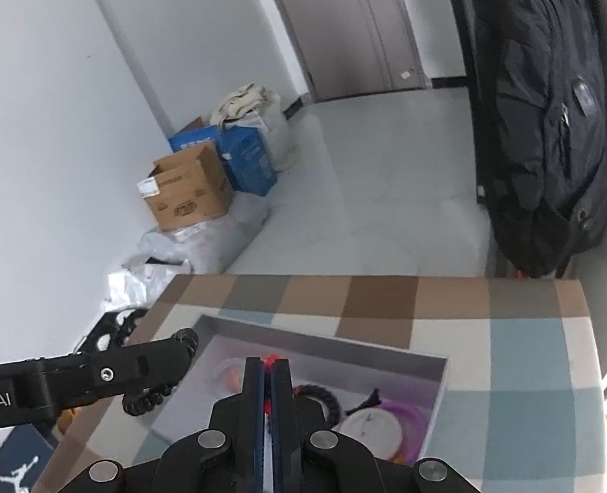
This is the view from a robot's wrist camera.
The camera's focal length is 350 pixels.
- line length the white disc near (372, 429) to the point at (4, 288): 40.5 inches
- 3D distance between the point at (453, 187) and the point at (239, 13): 65.0 inches
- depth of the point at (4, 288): 28.3 inches
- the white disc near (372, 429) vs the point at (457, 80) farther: the point at (457, 80)
